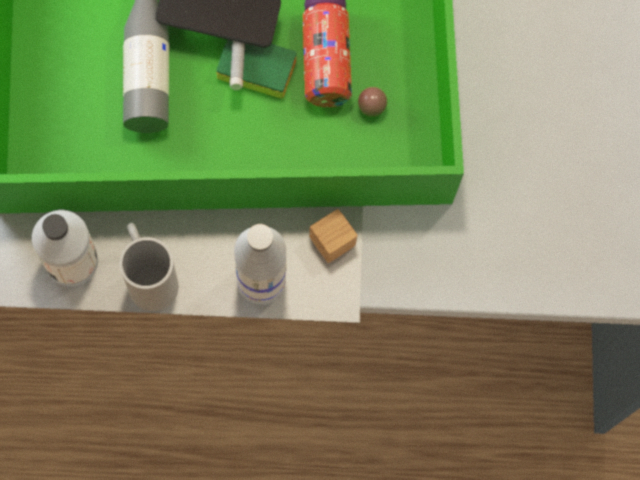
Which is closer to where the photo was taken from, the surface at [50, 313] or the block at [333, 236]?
block at [333, 236]
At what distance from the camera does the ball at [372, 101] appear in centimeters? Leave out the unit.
186
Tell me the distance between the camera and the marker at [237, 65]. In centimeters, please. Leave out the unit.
186
